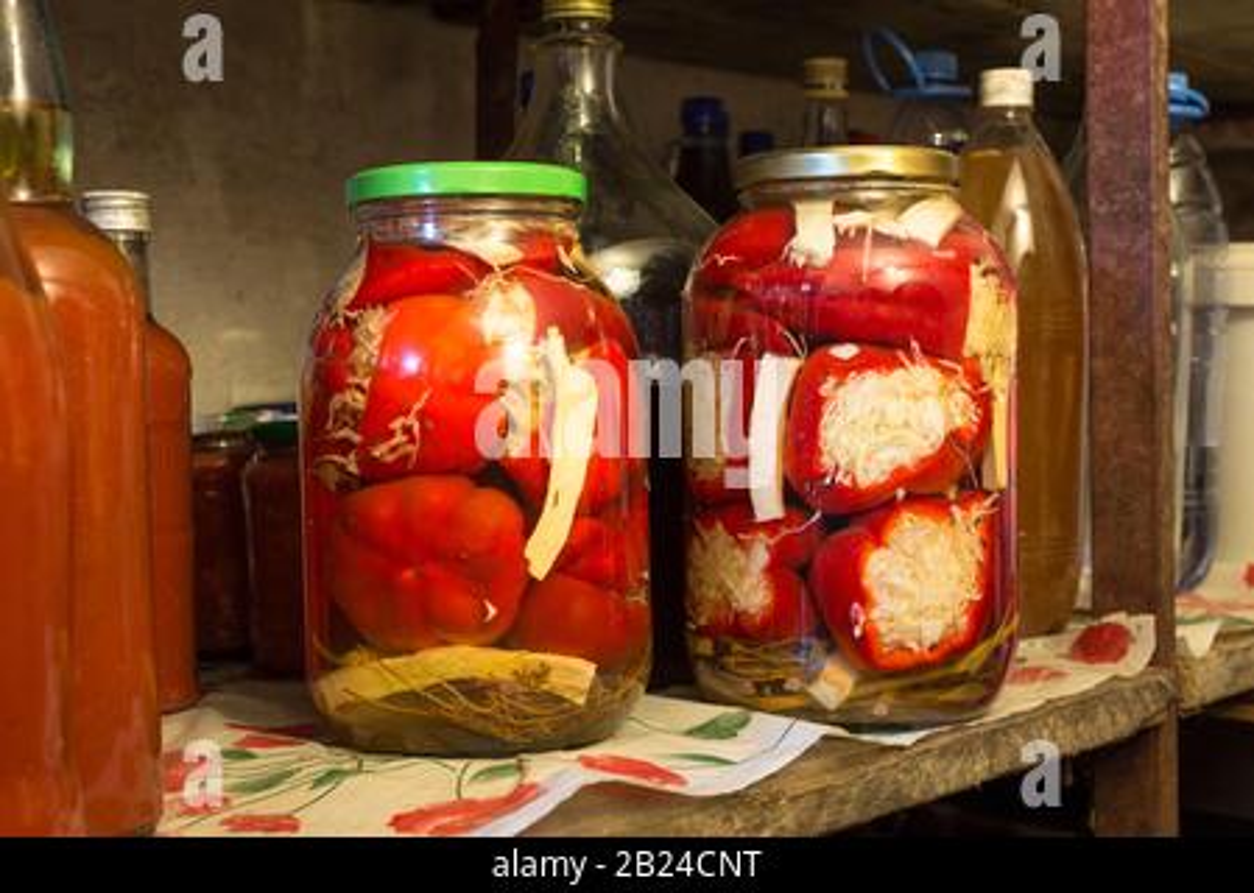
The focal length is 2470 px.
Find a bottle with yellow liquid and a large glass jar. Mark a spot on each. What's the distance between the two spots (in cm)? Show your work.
Bottle with yellow liquid: at (1045, 333), depth ≈ 130.4 cm
Large glass jar: at (470, 475), depth ≈ 99.9 cm
Gap in the image plane ≈ 29.3 cm
Depth gap = 130.4 − 99.9 = 30.5 cm
Total distance = √(gap in the image plane² + depth gap²) = √(29.3² + 30.5²) = 42.3 cm
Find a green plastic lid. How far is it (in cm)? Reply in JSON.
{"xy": [467, 179], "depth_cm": 101.7}
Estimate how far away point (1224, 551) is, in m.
1.541
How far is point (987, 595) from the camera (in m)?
1.083
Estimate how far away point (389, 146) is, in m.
1.731
